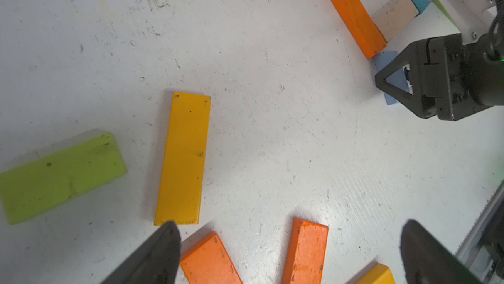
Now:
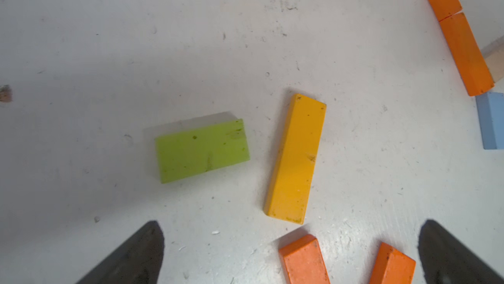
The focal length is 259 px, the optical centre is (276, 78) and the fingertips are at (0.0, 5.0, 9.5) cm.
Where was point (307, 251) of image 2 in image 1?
[207, 249]
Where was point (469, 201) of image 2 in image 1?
[380, 156]
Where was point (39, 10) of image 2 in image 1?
out of view
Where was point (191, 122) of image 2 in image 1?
[50, 148]
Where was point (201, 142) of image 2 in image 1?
[58, 168]
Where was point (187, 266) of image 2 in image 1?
out of view
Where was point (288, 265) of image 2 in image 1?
[186, 269]
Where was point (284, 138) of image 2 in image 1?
[165, 140]
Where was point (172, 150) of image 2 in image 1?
[19, 185]
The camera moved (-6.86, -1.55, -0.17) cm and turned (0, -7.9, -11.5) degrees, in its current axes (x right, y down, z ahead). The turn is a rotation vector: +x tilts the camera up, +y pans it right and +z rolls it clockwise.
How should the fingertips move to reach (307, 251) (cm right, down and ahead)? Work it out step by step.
Match in image 1: (207, 249)
Lens distortion: small
With the camera's turn undone = (207, 249) rotated by (0, 7.9, 11.5) degrees = (213, 230)
Disparity in x = 213 - 307 = -94 px
Pixels from centre = 213 - 276 = -63 px
Depth = (focal length * move right - pixels from centre * move ahead) / disparity = (259 * (-6.86) - (-63) * (-0.17)) / (-94) = (-1776.74 - 10.71) / (-94) = -1787.45 / (-94) = 19.0 cm
Right of the camera: about 2.2 cm
Down from the camera: about 11.8 cm
From the fingertips = (right, down, depth) - fingertips = (2.2, 11.8, 19.0) - (0.0, 5.0, 9.5) = (2.2, 6.8, 9.5) cm
Would the fingertips close on that exact spot? no
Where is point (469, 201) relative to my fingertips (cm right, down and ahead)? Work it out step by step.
Match in image 1: (380, 156)
Lens distortion: small
With the camera's turn undone = (380, 156) rotated by (0, 7.9, 11.5) degrees = (405, 185)
Disparity in x = 405 - 469 = -64 px
Pixels from centre = 405 - 276 = 129 px
Depth = (focal length * move right - pixels from centre * move ahead) / disparity = (259 * (-6.86) - 129 * (-0.17)) / (-64) = (-1776.74 - (-21.93)) / (-64) = -1754.81 / (-64) = 27.4 cm
Right of the camera: about 20.3 cm
Down from the camera: about 12.1 cm
From the fingertips = (right, down, depth) - fingertips = (20.3, 12.1, 27.4) - (0.0, 5.0, 9.5) = (20.3, 7.1, 17.9) cm
Would the fingertips close on that exact spot? no
